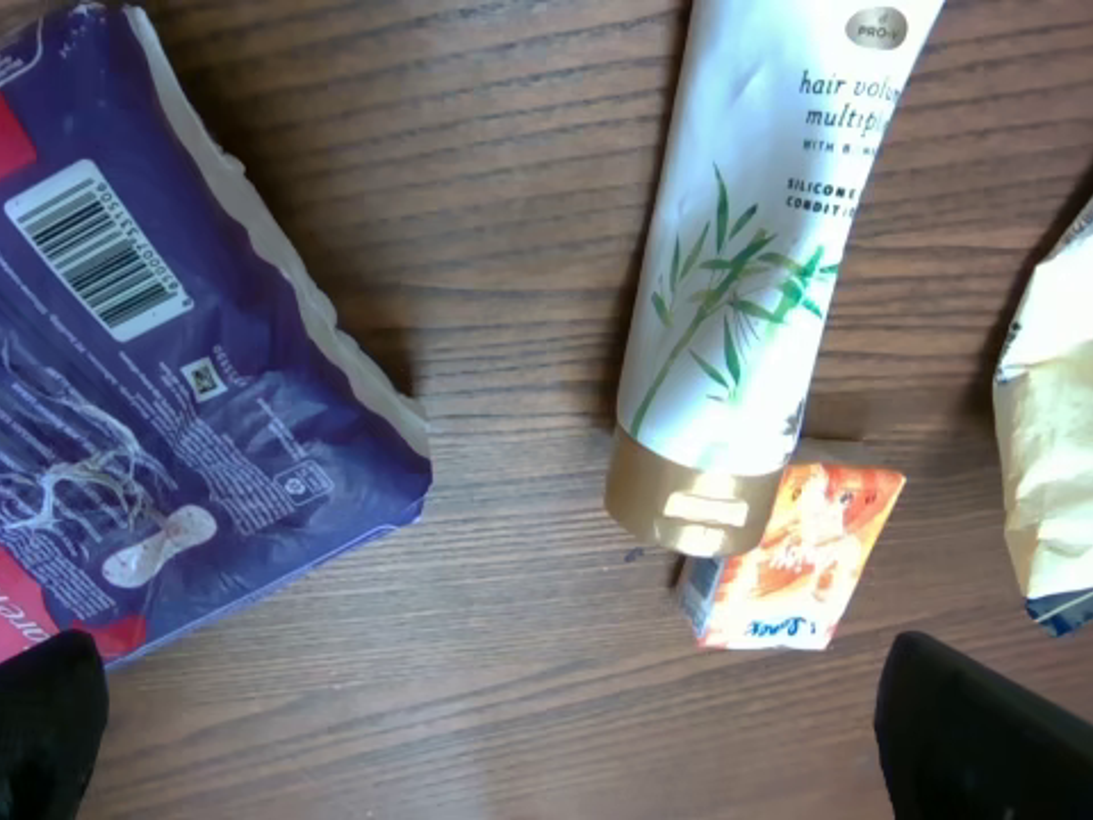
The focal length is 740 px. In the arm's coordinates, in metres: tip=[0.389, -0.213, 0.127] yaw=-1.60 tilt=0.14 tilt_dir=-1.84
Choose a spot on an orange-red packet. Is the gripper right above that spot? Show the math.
Orange-red packet: at (763, 600)
Spot straight below the gripper: (410, 311)
Error right in the picture ≈ 0.116 m
Error up in the picture ≈ -0.098 m
Picture right, in the arm's axes = (cos(yaw), sin(yaw)) = (cos(-1.60), sin(-1.60)) = (-0.029, -1.000)
Picture up, in the arm's axes = (-sin(yaw), cos(yaw)) = (1.000, -0.029)
Move = error right · picture right + error up · picture up = 0.116 · (-0.029, -1.000) + (-0.098) · (1.000, -0.029) = (-0.101, -0.113) m
Target = tip + move = (0.389, -0.213) + (-0.101, -0.113) = (0.288, -0.326) m
Length of the move = √((-0.101)² + (-0.113)²) = 0.152 m
Lined up (within 0.02 m)? 0.152 ≥ 0.02, so no
